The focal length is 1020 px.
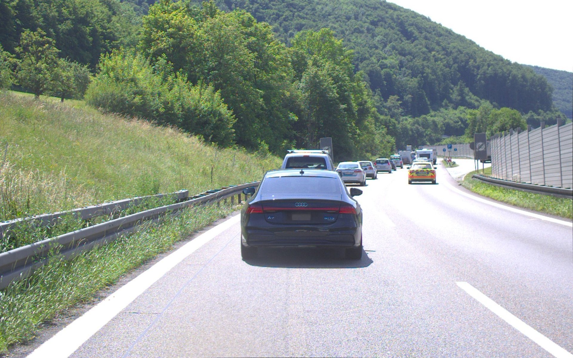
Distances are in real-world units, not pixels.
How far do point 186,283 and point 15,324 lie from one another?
4.53 m

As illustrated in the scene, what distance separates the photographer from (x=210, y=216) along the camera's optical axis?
2273 cm

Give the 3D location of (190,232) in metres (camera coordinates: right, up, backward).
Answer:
(-1.82, -1.11, -19.90)

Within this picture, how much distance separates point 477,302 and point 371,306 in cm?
121

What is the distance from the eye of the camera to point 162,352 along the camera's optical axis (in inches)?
322

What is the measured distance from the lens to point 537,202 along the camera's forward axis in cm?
3389

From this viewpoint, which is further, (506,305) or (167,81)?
(167,81)

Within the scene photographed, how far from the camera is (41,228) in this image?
423 inches

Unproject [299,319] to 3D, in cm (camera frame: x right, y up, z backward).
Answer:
(15, -139, -988)

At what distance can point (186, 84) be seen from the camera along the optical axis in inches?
3134

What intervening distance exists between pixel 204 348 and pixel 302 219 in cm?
655

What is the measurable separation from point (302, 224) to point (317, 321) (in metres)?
4.96

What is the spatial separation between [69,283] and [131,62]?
67414 millimetres

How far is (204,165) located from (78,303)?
4244 centimetres

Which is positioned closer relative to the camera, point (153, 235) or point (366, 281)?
point (366, 281)

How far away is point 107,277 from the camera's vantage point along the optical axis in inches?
456

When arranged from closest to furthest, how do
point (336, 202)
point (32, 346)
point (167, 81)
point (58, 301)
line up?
point (32, 346)
point (58, 301)
point (336, 202)
point (167, 81)

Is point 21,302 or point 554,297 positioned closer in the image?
point 21,302

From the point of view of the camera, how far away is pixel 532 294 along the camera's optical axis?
11.9 meters

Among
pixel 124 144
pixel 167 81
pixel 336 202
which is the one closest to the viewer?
pixel 336 202

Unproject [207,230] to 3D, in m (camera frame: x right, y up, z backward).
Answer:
(-1.70, -1.20, -22.40)

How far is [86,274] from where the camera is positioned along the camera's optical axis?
10.9m

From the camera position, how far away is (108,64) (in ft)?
252
